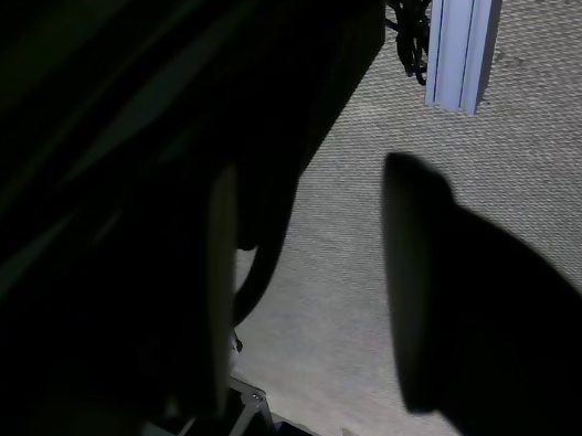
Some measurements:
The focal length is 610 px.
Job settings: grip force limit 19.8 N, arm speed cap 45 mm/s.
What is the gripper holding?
Nothing, as far as can be seen.

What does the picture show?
A dim close-up from a gripper camera shows two dark, blurry jaws over a grey textured surface, with a large dark shape at the left, a pale grooved strip and black cables at the top, and black metal-looking parts at the bottom.

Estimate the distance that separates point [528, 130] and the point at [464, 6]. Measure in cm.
21.5 centimetres

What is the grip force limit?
19.8 N

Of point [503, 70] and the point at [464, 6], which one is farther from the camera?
point [503, 70]

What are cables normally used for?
They carry electrical power or signals between devices.

